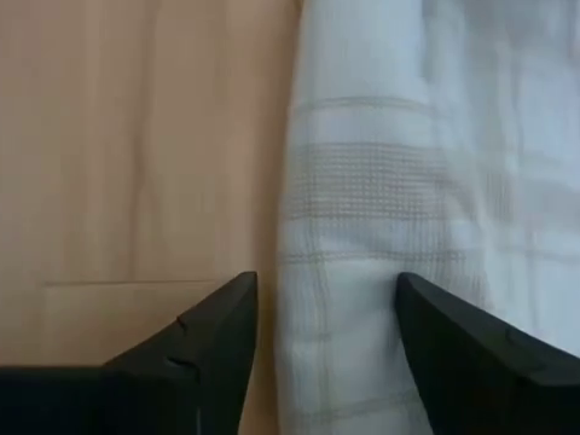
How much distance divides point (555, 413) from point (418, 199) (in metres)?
0.075

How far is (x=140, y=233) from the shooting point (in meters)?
0.111

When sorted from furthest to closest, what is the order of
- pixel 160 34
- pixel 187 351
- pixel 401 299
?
pixel 160 34
pixel 401 299
pixel 187 351

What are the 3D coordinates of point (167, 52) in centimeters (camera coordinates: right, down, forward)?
(-4.0, -5.3, 12.7)

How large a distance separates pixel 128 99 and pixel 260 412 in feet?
0.326

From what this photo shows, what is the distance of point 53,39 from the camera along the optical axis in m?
0.115

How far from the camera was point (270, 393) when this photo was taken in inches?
4.37

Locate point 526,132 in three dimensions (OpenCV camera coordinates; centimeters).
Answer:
(9.0, -3.3, 14.8)

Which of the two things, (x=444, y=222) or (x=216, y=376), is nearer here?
(x=216, y=376)

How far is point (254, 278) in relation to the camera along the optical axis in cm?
9.9

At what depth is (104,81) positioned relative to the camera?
0.118m

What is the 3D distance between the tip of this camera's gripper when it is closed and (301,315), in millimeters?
12

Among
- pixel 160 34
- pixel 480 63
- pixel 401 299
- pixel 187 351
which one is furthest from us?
pixel 480 63

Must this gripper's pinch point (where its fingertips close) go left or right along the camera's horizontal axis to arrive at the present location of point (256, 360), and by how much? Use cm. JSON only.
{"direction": "left", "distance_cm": 2.1}

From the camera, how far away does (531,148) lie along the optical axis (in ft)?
0.484

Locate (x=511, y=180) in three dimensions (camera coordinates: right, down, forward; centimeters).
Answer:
(8.1, -1.3, 14.1)

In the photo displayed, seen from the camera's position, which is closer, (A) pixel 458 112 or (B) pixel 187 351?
(B) pixel 187 351

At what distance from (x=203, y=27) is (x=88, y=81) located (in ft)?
0.139

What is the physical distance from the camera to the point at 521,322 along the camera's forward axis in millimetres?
131

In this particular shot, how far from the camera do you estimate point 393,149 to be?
119 millimetres

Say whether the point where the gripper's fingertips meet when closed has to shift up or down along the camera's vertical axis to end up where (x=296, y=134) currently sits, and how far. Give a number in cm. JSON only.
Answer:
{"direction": "up", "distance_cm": 4.4}

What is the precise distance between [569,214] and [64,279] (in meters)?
0.172

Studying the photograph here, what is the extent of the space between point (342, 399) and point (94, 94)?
112mm

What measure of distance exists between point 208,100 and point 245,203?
0.036 metres

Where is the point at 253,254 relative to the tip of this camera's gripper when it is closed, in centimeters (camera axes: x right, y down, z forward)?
(-2.3, -0.8, 1.1)

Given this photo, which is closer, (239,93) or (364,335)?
(364,335)

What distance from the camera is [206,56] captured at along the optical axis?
0.429 feet
